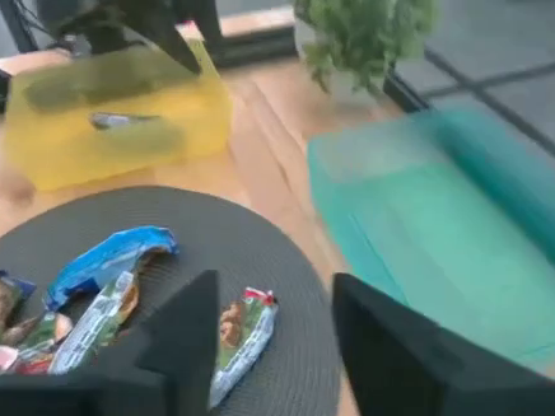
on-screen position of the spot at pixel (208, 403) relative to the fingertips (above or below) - Below.
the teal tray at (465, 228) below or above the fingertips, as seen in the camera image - Above.
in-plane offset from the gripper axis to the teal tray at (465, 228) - Right 8 inches, down 3 inches.
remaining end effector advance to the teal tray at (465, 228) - 11 inches.
